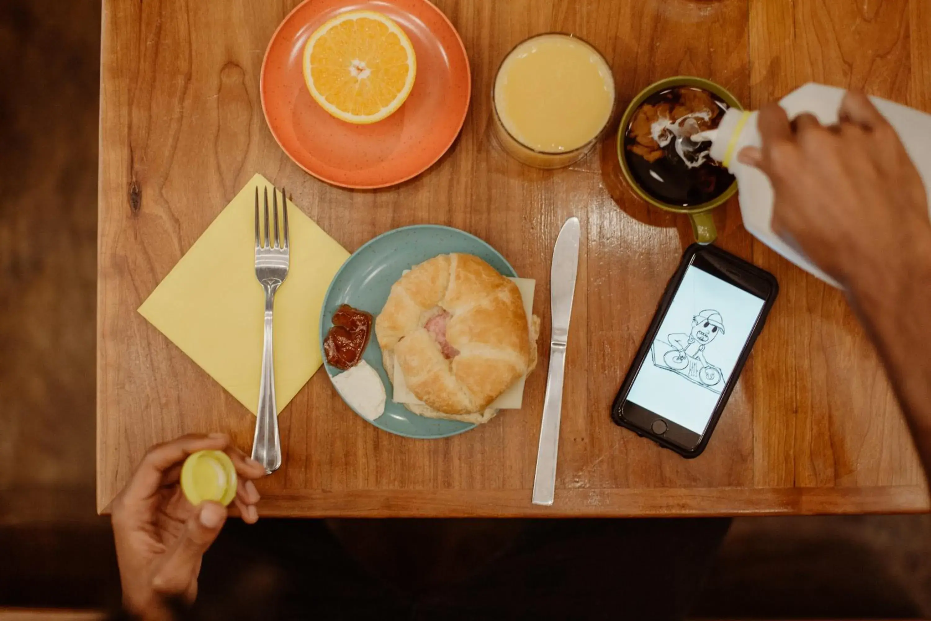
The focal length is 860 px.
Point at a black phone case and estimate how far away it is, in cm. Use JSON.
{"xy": [655, 329], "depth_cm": 61.3}
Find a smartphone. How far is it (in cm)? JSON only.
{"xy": [694, 350], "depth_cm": 61.5}
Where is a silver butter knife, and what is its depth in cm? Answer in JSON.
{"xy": [556, 355], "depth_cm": 60.9}
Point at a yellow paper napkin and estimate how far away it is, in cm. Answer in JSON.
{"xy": [237, 301], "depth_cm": 62.1}
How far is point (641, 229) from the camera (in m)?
0.624
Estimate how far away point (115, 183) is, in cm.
62.1
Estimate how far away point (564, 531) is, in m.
0.780
